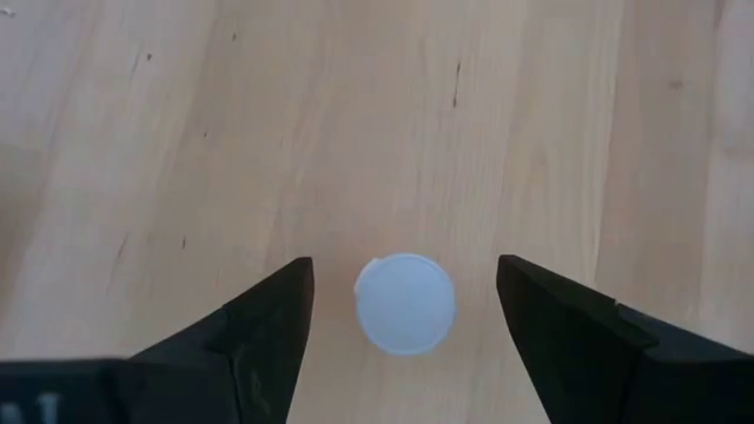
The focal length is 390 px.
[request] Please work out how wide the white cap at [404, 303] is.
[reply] 0.026 m
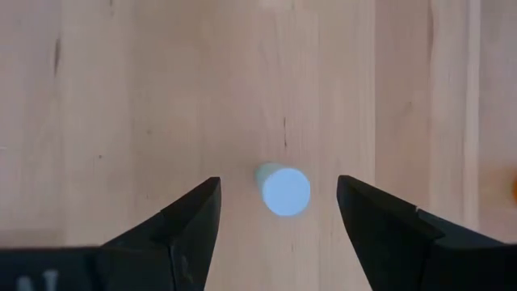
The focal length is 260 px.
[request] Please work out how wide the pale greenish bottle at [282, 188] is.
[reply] 0.027 m
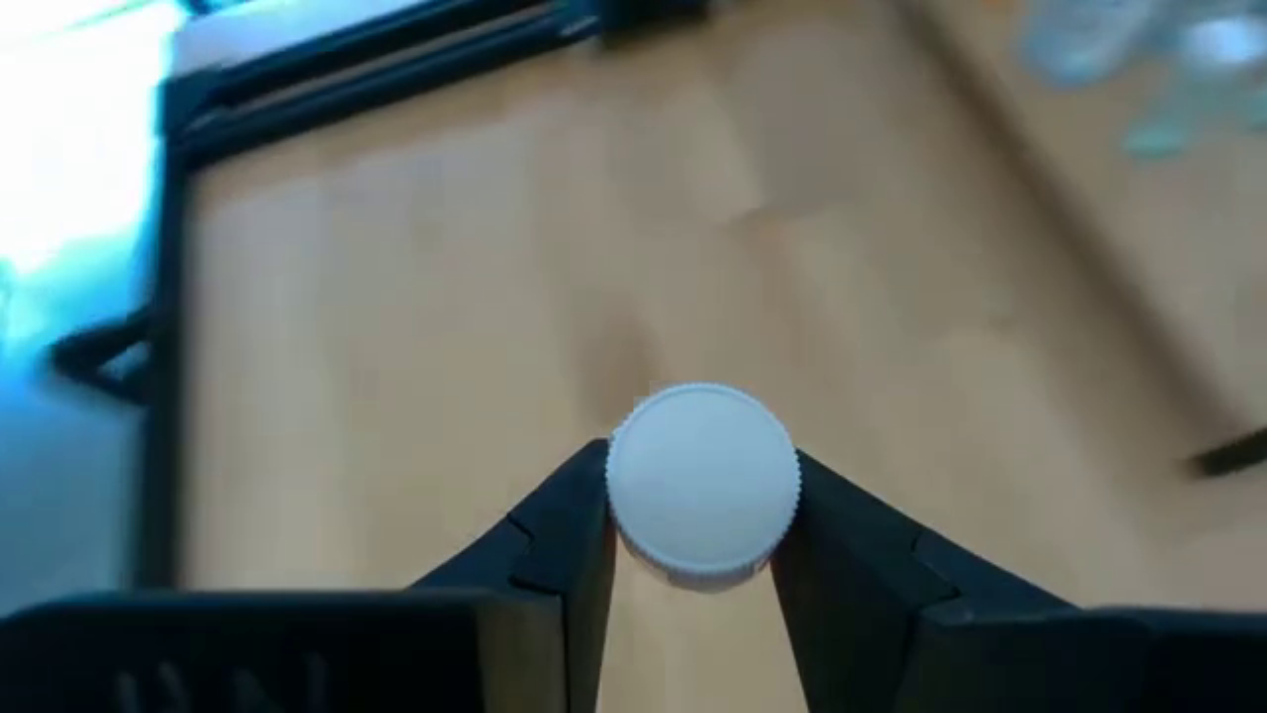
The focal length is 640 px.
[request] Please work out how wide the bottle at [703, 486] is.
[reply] 0.027 m
